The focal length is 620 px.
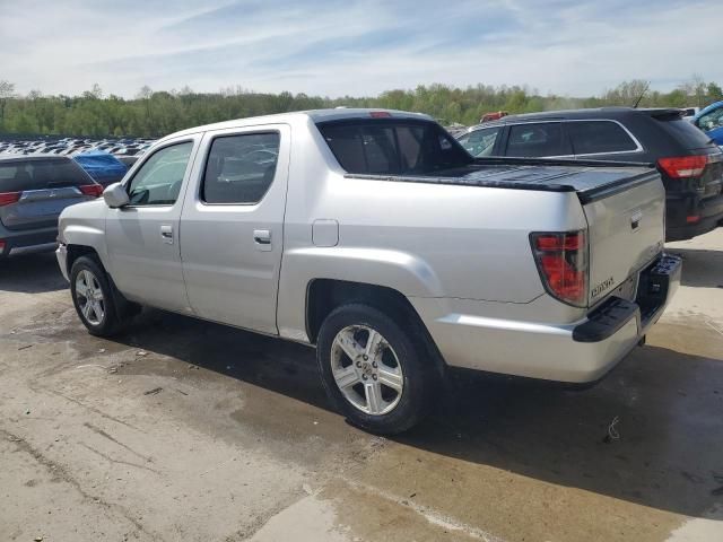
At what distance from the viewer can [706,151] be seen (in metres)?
6.42

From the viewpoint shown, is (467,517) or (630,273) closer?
(467,517)

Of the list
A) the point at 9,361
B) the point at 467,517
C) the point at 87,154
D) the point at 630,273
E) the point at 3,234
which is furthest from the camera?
the point at 87,154

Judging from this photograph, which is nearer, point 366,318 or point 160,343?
point 366,318

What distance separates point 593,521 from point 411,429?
46.0 inches

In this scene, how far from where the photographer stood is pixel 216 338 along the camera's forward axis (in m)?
5.59

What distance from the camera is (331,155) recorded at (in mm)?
3676

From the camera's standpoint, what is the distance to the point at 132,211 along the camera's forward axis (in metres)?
4.88

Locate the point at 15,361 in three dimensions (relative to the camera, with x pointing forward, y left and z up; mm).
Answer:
(5270, 2960, -777)

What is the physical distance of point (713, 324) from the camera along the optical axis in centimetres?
523

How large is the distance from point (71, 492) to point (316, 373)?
6.32 ft

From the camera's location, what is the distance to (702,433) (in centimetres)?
350

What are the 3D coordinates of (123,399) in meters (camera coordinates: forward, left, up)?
(4.37, 1.68, -0.91)

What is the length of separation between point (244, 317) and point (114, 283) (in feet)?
5.78

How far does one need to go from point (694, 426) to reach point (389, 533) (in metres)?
2.01

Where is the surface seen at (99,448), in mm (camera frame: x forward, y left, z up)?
(3664, 1555, -1058)

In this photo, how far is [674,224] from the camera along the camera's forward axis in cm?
628

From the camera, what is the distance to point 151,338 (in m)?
5.70

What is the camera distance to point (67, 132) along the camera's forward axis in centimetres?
7956

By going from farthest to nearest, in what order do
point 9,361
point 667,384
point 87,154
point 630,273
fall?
1. point 87,154
2. point 9,361
3. point 667,384
4. point 630,273

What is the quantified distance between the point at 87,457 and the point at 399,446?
5.91ft

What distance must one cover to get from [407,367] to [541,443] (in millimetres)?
909
